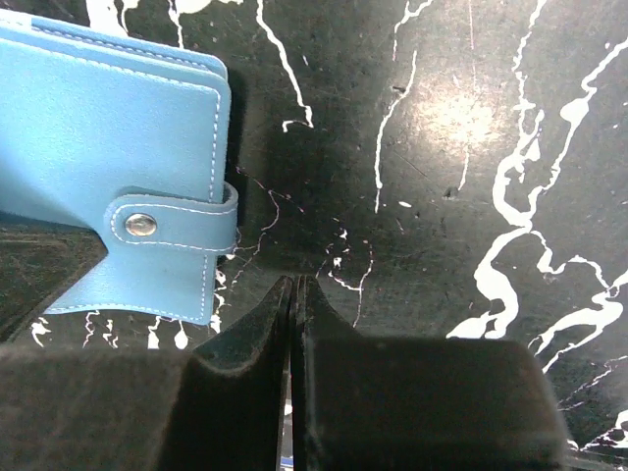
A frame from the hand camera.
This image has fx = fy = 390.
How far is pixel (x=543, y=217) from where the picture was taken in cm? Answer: approximately 13.5 cm
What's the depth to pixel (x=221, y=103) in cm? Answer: approximately 10.5 cm
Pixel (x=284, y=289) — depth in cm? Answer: approximately 12.8 cm
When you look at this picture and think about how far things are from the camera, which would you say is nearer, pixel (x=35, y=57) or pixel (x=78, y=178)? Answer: pixel (x=35, y=57)
